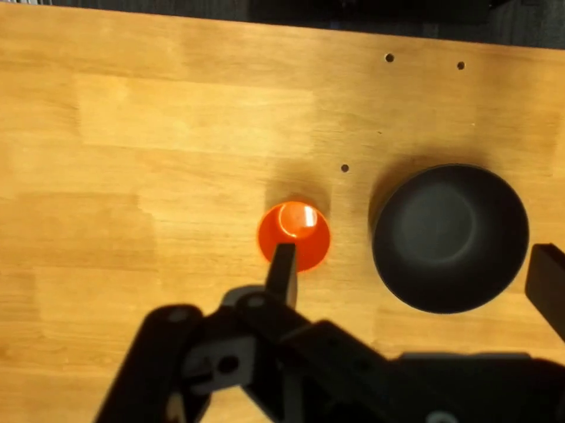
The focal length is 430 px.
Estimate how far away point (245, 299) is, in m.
0.115
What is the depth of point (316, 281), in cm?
54.6
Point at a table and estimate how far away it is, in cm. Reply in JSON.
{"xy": [133, 147], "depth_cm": 50.2}
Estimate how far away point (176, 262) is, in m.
0.536
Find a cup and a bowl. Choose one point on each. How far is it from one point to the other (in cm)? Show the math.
Cup: at (300, 231), depth ≈ 52.9 cm
Bowl: at (449, 238), depth ≈ 52.7 cm
Difference in the image plane ≈ 18.3 cm
Depth difference = 52.9 - 52.7 = 0.2 cm
Total distance = sqrt(difference in the image plane^2 + depth difference^2) = sqrt(18.3^2 + 0.2^2) = 18.3 cm
